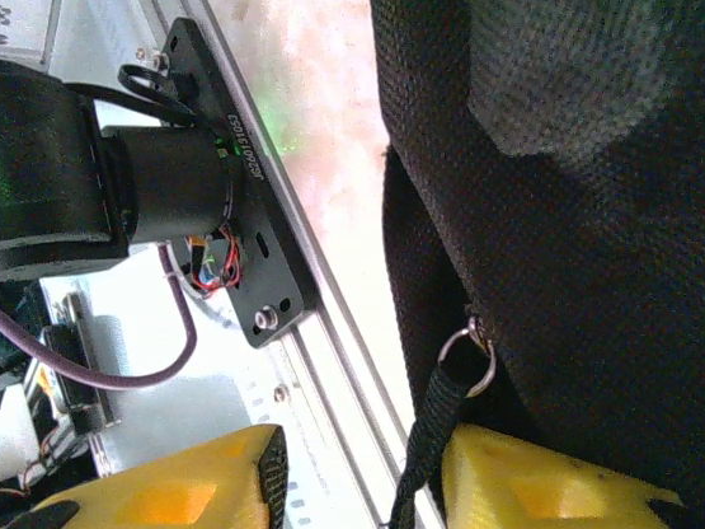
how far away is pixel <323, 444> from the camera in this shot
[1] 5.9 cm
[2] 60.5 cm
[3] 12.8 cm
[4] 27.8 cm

[4]

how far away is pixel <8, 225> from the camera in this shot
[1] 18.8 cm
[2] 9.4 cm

[1]

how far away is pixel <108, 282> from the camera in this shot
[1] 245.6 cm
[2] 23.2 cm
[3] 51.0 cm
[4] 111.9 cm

[3]

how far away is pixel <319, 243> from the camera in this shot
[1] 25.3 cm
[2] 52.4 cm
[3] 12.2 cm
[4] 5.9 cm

[1]

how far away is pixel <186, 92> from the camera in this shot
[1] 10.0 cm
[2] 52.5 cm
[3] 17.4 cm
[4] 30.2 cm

[4]

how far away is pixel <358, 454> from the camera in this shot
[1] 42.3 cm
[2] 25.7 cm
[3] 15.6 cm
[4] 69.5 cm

[2]

